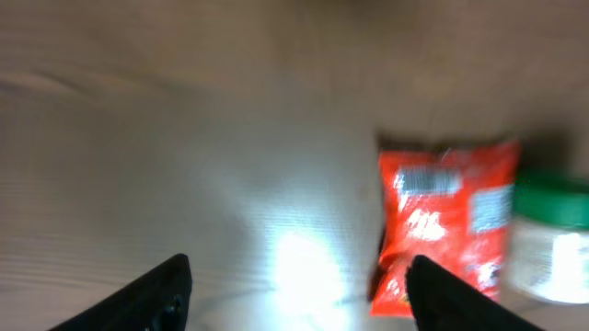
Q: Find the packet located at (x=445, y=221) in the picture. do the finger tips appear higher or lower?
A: lower
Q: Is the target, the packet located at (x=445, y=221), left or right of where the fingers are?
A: right
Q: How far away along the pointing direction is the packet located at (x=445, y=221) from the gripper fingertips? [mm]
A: 111
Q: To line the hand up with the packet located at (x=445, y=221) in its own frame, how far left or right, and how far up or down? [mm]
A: right: 112; down: 62
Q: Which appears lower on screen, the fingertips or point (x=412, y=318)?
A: point (x=412, y=318)
